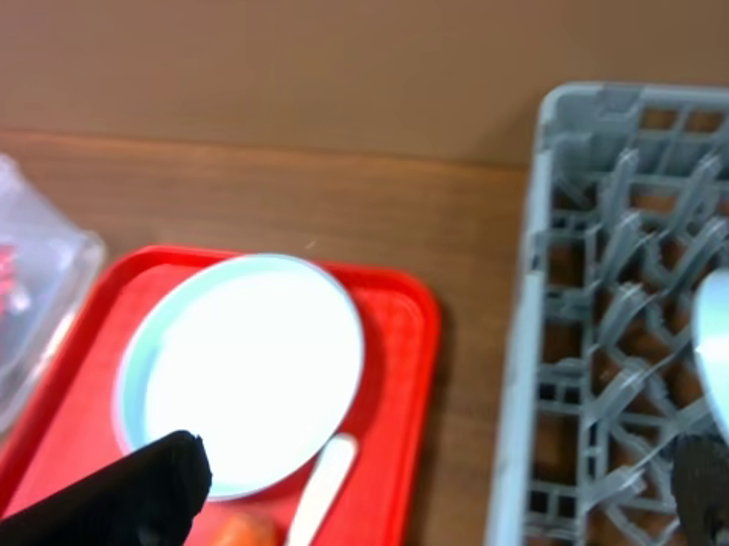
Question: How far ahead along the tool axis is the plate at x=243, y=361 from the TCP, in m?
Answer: 0.248 meters

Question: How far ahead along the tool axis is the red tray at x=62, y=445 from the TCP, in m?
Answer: 0.209 meters

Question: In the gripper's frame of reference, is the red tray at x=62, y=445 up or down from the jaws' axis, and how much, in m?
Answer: down by 0.199 meters

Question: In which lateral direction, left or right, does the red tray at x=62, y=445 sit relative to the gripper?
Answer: left

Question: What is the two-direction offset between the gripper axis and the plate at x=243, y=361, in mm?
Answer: left by 151 millimeters and down by 148 millimeters

